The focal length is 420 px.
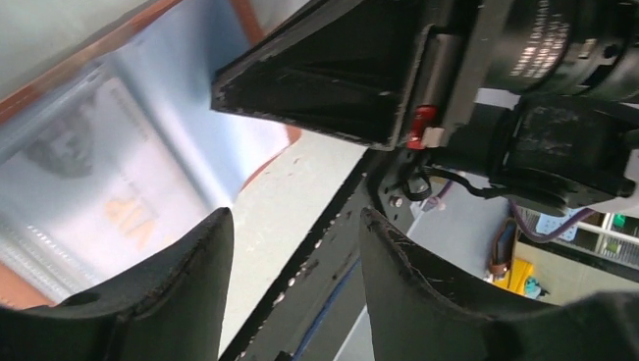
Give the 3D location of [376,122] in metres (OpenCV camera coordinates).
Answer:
(0.023, -0.024, 0.176)

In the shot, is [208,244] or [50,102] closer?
[208,244]

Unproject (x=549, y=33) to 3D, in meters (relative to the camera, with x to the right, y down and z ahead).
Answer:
(0.085, -0.054, 0.158)

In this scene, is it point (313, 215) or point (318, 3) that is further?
point (313, 215)

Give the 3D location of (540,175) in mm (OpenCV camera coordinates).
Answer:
(157, -4, 308)

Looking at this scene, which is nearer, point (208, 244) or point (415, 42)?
point (208, 244)

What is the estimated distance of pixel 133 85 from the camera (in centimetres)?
16.3

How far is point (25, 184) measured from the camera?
0.142 meters

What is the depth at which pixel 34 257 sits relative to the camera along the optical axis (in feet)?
0.505

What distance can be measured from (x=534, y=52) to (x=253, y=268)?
0.190 meters

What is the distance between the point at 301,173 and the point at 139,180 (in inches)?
4.64

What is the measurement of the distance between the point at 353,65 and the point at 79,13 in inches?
4.11

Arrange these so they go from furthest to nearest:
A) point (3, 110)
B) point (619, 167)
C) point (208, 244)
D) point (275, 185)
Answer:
point (619, 167) > point (275, 185) > point (3, 110) > point (208, 244)

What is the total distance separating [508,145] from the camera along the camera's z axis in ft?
1.076

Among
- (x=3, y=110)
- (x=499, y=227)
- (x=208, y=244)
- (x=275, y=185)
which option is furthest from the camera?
(x=499, y=227)

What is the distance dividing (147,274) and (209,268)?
0.021 meters

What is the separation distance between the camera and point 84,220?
164mm

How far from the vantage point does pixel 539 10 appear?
15.4cm

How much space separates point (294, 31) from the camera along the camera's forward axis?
0.163 meters

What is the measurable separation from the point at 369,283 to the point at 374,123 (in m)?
0.077

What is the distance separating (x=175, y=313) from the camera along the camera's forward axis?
76 millimetres

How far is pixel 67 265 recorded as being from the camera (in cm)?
16.4

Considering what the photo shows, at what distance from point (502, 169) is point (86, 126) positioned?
0.289 m
